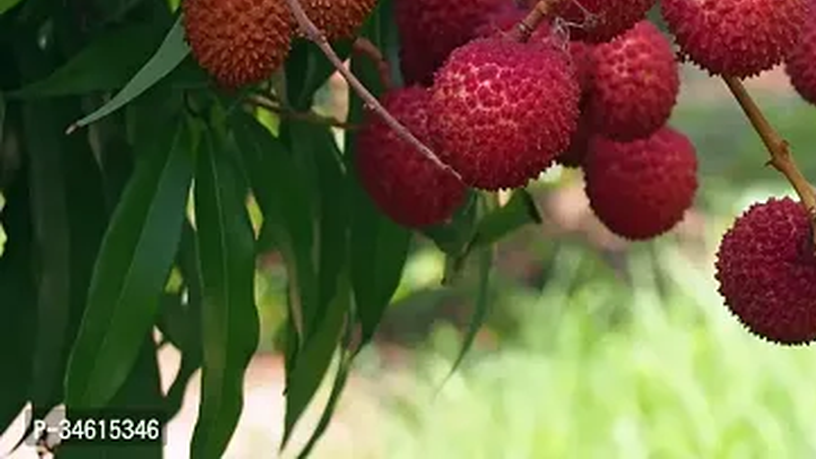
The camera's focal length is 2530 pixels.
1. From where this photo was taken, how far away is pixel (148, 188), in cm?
64
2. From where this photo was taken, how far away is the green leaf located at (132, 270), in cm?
63
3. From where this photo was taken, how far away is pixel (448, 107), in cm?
51
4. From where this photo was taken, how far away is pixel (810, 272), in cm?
53
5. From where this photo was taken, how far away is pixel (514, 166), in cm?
51
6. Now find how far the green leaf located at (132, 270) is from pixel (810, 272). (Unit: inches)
7
